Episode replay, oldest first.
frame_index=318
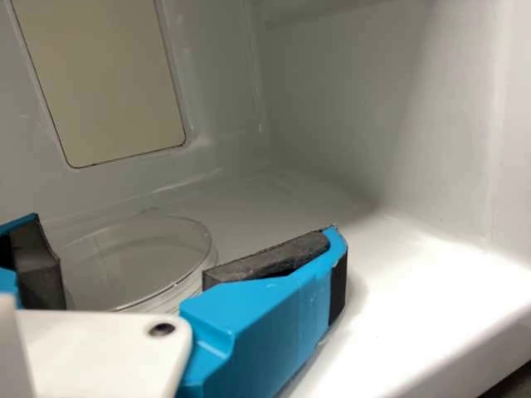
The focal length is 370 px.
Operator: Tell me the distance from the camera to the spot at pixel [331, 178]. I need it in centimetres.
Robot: 23.0
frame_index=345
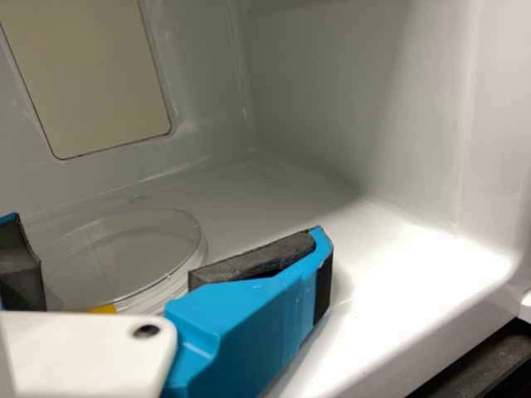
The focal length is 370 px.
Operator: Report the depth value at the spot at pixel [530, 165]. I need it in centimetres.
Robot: 14.1
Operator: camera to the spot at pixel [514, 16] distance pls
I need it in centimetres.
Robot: 13.0
